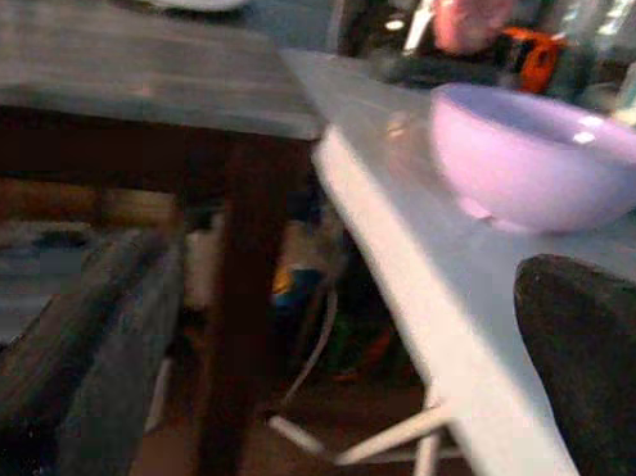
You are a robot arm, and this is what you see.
Question: Which one is more distant from the lens: point (609, 132) or the bowl seen at (545, 155)?
Answer: point (609, 132)

Question: Verify: point (54, 109) has smaller depth from the camera than point (485, 12). Return a boolean.
Answer: true

Question: Tell me the distance from the viewpoint to point (472, 394). Answer in inches. Number only.
Answer: 8.3

Question: What's the camera's distance to point (590, 49), in inches? Number only.
Answer: 28.4

Question: the depth at point (425, 267), in inches? Number only.
Answer: 10.1

